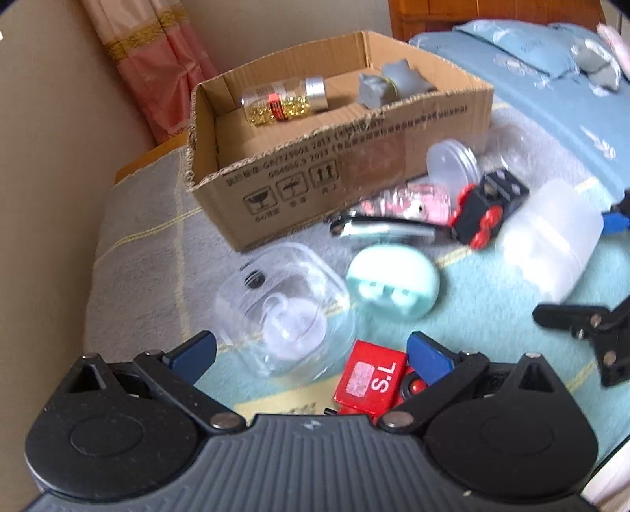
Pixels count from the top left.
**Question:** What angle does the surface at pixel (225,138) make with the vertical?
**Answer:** About 87 degrees

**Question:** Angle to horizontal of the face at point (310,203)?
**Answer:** About 89 degrees

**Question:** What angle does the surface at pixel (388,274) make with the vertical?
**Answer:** About 85 degrees

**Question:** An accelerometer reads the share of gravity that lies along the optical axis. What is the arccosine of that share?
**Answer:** About 34 degrees

